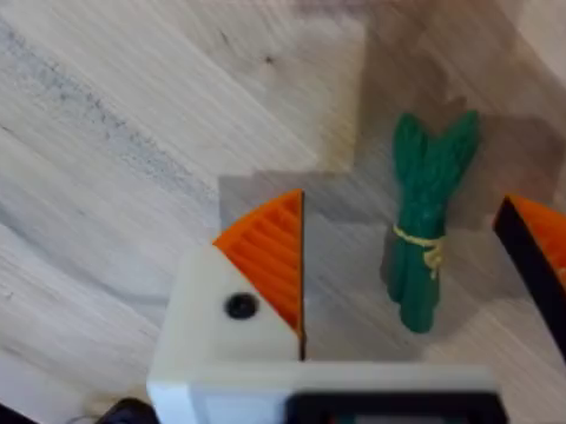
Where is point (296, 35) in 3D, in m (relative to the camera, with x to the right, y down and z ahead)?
(0.006, -0.074, 0.182)

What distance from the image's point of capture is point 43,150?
20.7 cm

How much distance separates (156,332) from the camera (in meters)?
0.236

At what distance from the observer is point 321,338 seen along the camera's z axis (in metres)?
0.229

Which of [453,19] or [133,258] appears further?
[133,258]

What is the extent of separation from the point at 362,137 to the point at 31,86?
15.1 centimetres

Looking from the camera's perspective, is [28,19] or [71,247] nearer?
[28,19]

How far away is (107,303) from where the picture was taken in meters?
0.232

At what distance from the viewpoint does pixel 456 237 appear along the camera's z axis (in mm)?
204

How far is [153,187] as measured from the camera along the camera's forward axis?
0.684ft

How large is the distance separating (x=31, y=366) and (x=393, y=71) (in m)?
0.254

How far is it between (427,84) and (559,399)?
18.7 cm

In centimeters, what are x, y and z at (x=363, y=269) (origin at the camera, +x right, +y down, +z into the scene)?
(4.1, 2.9, 21.4)

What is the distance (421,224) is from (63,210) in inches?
6.76

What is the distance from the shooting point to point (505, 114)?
0.605 ft

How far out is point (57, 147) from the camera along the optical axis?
0.675ft

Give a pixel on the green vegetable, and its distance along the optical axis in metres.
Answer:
(427,224), 0.181 metres
